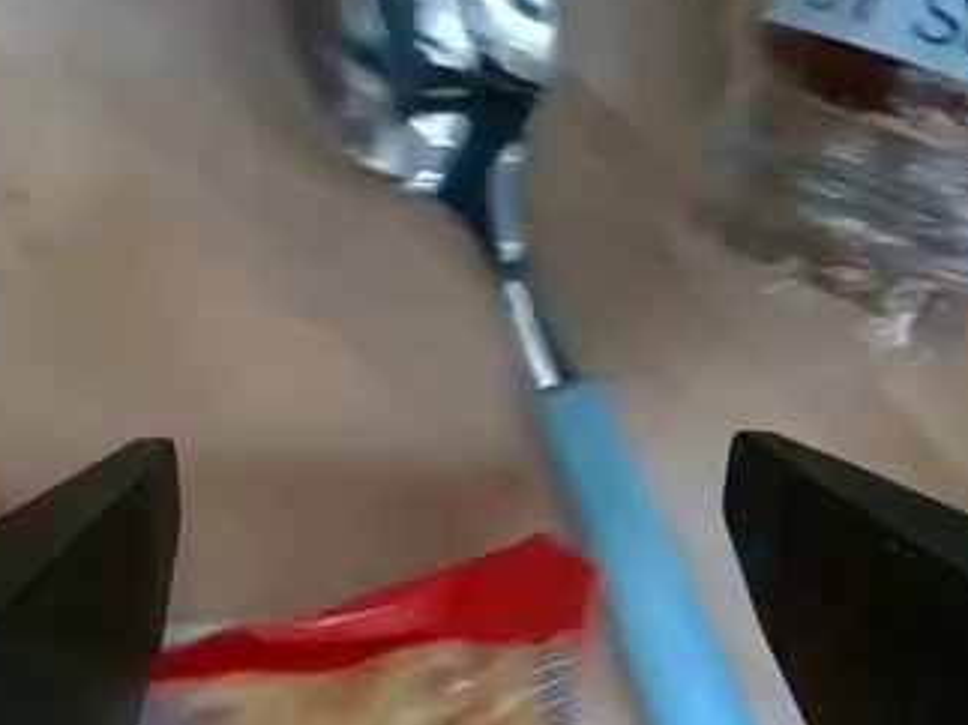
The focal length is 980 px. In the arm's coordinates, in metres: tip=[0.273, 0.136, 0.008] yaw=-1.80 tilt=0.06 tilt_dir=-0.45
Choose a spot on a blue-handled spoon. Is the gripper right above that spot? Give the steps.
Blue-handled spoon: at (478, 121)
Going straight down, the gripper lands at: (464, 424)
Offset right in the image ≈ 0.000 m
Offset up in the image ≈ 0.040 m
Image right, in the arm's axes = (cos(yaw), sin(yaw)) = (cos(-1.80), sin(-1.80)) = (-0.227, -0.974)
Image up, in the arm's axes = (-sin(yaw), cos(yaw)) = (0.974, -0.227)
Move = offset right * image right + offset up * image up = 0.000 * (-0.227, -0.974) + 0.040 * (0.974, -0.227) = (0.039, -0.009) m
Target = tip + move = (0.273, 0.136) + (0.039, -0.009) = (0.312, 0.127) m
Length of the move = sqrt(0.039^2 + (-0.009)^2) = 0.040 m
Lined up (within 0.02 m)? 0.040 >= 0.02, so no
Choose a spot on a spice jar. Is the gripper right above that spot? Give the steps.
Spice jar: at (960, 13)
Going straight down, the gripper lands at: (464, 424)
Offset right in the image ≈ 0.038 m
Offset up in the image ≈ 0.052 m
Image right, in the arm's axes = (cos(yaw), sin(yaw)) = (cos(-1.80), sin(-1.80)) = (-0.227, -0.974)
Image up, in the arm's axes = (-sin(yaw), cos(yaw)) = (0.974, -0.227)
Move = offset right * image right + offset up * image up = 0.038 * (-0.227, -0.974) + 0.052 * (0.974, -0.227) = (0.042, -0.049) m
Target = tip + move = (0.273, 0.136) + (0.042, -0.049) = (0.315, 0.087) m
Length of the move = sqrt(0.042^2 + (-0.049)^2) = 0.065 m
Lined up (within 0.02 m)? 0.065 >= 0.02, so no
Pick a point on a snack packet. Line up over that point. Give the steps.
Snack packet: at (391, 687)
Going straight down, the gripper lands at: (464, 424)
Offset right in the image ≈ -0.010 m
Offset up in the image ≈ -0.024 m
Image right, in the arm's axes = (cos(yaw), sin(yaw)) = (cos(-1.80), sin(-1.80)) = (-0.227, -0.974)
Image up, in the arm's axes = (-sin(yaw), cos(yaw)) = (0.974, -0.227)
Move = offset right * image right + offset up * image up = -0.010 * (-0.227, -0.974) + (-0.024) * (0.974, -0.227) = (-0.021, 0.015) m
Target = tip + move = (0.273, 0.136) + (-0.021, 0.015) = (0.252, 0.151) m
Length of the move = sqrt((-0.021)^2 + 0.015^2) = 0.026 m
Already lined up (within 0.02 m)? 0.026 >= 0.02, so no
